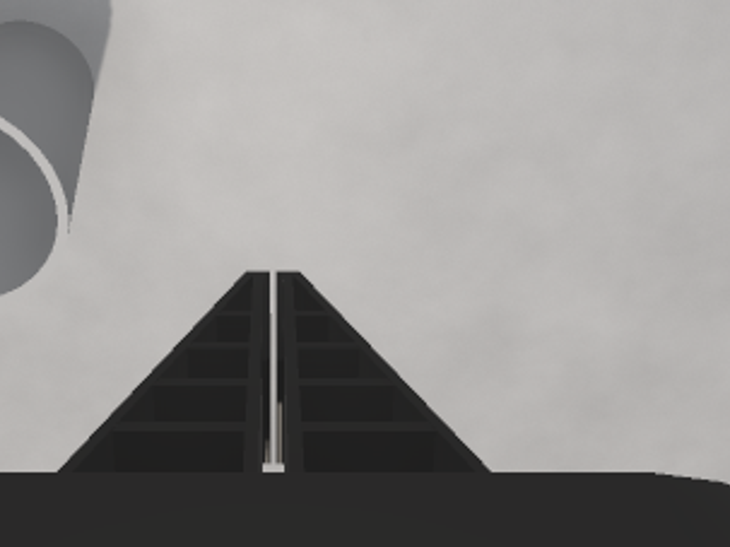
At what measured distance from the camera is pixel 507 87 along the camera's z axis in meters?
0.313

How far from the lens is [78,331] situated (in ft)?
1.183

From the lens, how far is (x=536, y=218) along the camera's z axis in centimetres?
34.6

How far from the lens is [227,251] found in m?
0.344

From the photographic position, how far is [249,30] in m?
0.291
